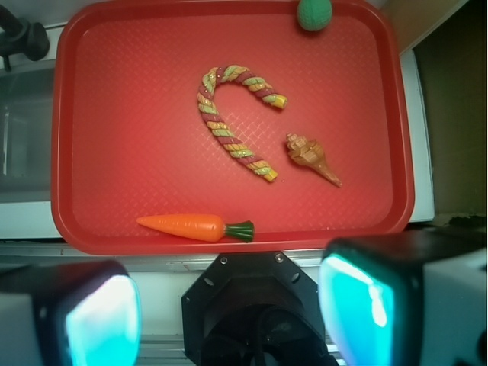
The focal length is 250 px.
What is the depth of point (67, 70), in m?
0.283
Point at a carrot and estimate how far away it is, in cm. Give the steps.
Location: (194, 227)
Edge pixels: (138, 223), (254, 231)
Size in pixels = √((254 - 138)² + (231 - 223)²) = 116 px
Real size ≈ 12.7 cm
Depth = focal length × real size / size in pixels = 250 × 12.7 / 116 = 27.4 cm
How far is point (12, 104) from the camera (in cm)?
29.0
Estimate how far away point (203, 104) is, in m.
0.283
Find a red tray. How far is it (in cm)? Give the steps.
Location: (77, 113)
Edge pixels: (52, 127), (407, 127)
Size in pixels = 407 - 52 = 355 px
Real size ≈ 41.1 cm
Depth = focal length × real size / size in pixels = 250 × 41.1 / 355 = 28.9 cm
